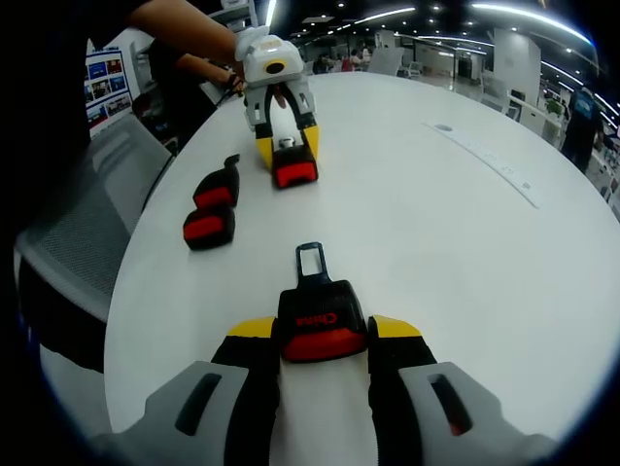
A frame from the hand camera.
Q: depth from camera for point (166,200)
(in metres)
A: 0.291 metres
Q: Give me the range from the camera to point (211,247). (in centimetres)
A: 19.7 centimetres
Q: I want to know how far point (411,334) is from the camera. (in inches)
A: 3.1 inches
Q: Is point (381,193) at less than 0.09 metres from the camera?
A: no
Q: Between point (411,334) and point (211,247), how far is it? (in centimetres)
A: 19.3 centimetres
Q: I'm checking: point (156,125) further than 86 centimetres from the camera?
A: yes
